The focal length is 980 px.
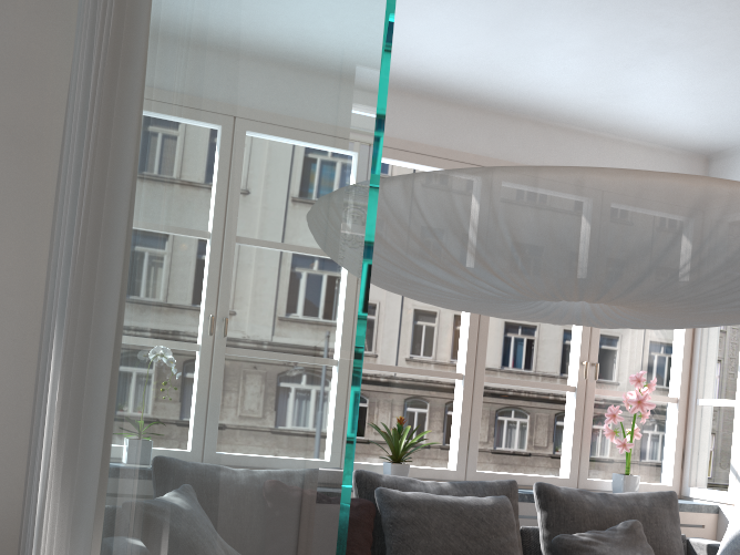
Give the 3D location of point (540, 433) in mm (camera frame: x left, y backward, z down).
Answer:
(-9252, -52651, 8472)

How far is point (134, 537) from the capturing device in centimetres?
175

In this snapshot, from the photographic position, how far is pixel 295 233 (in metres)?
1.01

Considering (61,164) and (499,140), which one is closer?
(61,164)

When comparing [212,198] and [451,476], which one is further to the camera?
[451,476]

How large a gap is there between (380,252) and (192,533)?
116 centimetres

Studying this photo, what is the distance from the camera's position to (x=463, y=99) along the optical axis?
5180 mm

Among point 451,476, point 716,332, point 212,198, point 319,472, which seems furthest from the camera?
point 716,332

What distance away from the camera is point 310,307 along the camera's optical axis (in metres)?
0.93

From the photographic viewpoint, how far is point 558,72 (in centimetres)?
469

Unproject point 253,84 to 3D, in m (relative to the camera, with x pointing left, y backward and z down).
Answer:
(0.15, -1.28, -0.24)

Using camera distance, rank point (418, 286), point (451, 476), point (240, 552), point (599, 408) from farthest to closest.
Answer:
point (599, 408), point (451, 476), point (418, 286), point (240, 552)

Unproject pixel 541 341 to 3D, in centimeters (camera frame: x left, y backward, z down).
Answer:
(-940, -5376, 354)

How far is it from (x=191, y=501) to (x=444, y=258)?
1059 mm

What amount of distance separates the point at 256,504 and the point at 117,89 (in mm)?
1088

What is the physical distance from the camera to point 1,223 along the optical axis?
11.2 ft

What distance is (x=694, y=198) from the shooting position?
1.92m

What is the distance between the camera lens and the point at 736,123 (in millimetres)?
5151

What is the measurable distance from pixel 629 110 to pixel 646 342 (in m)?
49.8

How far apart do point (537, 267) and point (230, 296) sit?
41.6 inches

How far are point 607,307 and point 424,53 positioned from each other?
2.25 meters

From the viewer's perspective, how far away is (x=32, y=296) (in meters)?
3.44

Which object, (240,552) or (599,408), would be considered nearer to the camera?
(240,552)
